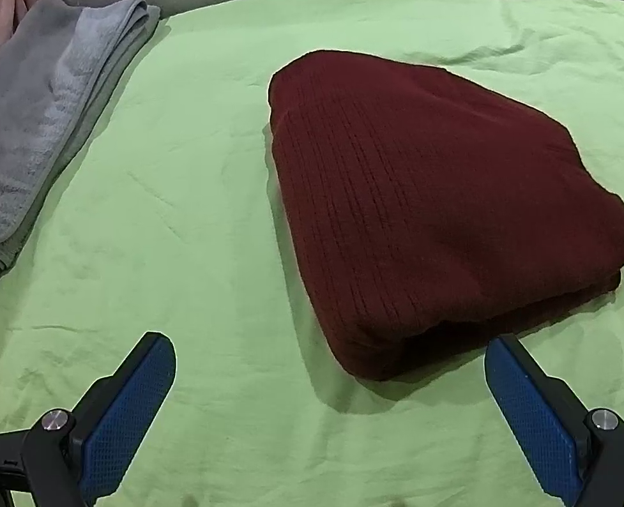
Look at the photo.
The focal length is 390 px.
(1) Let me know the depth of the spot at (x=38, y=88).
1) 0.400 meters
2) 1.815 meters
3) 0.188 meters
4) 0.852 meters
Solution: 1) 0.400 meters
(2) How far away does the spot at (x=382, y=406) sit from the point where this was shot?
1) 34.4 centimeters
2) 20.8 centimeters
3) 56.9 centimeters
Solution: 2) 20.8 centimeters
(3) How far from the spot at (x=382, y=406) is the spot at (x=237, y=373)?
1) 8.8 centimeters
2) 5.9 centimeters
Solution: 1) 8.8 centimeters
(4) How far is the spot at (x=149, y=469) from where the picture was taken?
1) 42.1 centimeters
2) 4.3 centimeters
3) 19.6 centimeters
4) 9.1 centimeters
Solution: 3) 19.6 centimeters
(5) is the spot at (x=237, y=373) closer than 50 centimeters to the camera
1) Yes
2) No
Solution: 1) Yes
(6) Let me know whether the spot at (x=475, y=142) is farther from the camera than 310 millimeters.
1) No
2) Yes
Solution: 1) No
